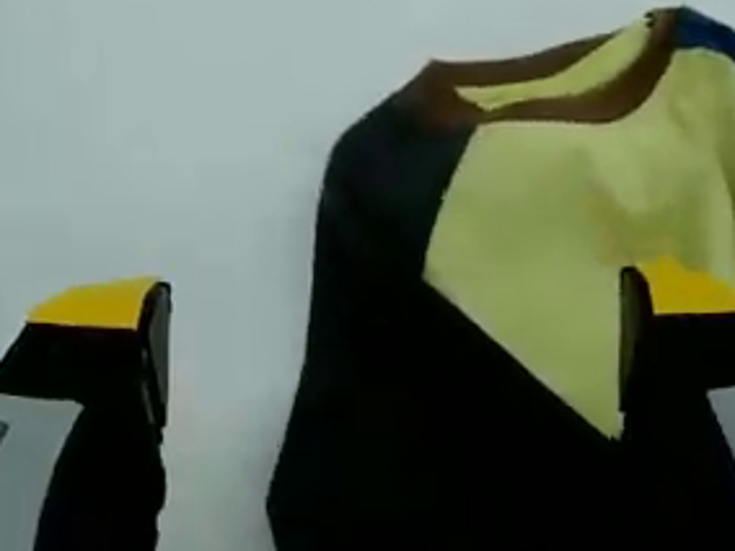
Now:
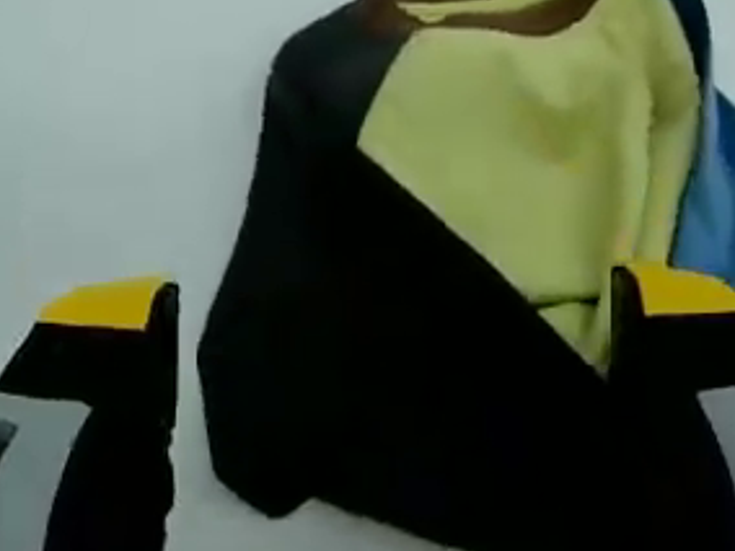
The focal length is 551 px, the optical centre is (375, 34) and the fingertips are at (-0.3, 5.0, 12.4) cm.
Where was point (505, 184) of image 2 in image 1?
[584, 305]
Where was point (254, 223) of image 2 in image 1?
[315, 358]
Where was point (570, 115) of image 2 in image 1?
[647, 219]
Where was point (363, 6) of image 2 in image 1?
[418, 92]
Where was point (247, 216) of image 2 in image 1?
[307, 350]
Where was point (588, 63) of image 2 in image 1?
[660, 152]
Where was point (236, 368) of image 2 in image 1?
[305, 503]
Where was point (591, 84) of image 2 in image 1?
[668, 183]
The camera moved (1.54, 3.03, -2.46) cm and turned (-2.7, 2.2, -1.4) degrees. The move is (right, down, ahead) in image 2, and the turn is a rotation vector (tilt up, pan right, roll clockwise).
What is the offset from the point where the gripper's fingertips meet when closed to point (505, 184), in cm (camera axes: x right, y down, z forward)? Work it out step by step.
In image 1: (584, 305)
Lens distortion: too large to triangulate
Estimated depth ≈ 20.0 cm
Right of the camera ≈ 5.0 cm
Down from the camera ≈ 5.7 cm
Offset = (right, down, depth) - fingertips = (5.0, 5.7, 20.0) - (-0.3, 5.0, 12.4) = (5.3, 0.7, 7.6) cm
If I closed now, would that point be between the fingertips? no
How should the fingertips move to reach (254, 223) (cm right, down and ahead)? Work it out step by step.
In image 1: (315, 358)
Lens distortion: too large to triangulate
Estimated depth ≈ 18.4 cm
Right of the camera ≈ -4.3 cm
Down from the camera ≈ 6.7 cm
Offset = (right, down, depth) - fingertips = (-4.3, 6.7, 18.4) - (-0.3, 5.0, 12.4) = (-4.0, 1.7, 6.0) cm
If I closed now, would that point be between the fingertips? no
